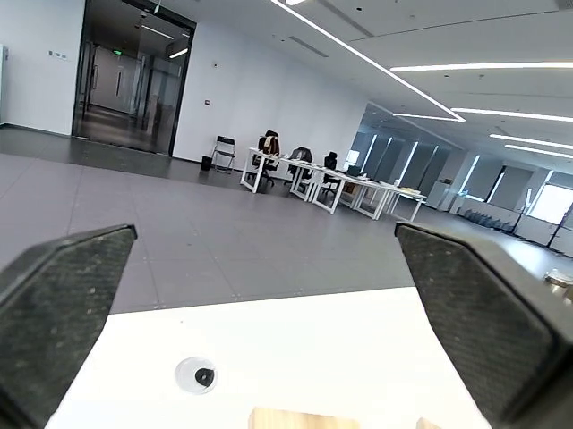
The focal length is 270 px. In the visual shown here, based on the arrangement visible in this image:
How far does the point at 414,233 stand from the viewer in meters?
0.085

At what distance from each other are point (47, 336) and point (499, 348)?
0.093 metres

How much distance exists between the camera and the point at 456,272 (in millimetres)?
66

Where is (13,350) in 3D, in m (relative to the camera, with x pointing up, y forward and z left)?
(-0.023, 0.048, 0.048)

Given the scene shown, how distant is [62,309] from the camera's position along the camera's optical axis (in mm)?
62

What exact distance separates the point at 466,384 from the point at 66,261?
99 millimetres

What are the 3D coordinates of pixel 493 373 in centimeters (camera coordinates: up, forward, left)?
(-3.1, 5.5, -4.3)

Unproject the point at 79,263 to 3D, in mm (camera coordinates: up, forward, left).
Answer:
(-10, 69, 51)

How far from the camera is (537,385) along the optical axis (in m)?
0.046

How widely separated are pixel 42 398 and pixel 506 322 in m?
0.094

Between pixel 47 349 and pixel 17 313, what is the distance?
0.041 feet

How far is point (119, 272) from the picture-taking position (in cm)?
8.9

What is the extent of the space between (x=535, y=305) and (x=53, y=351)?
96mm

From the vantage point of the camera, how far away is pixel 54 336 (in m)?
0.059

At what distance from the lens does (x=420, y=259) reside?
0.270ft

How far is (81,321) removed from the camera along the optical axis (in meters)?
0.070

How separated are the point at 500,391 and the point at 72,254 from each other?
0.099 metres

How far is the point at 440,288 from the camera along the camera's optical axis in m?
0.073
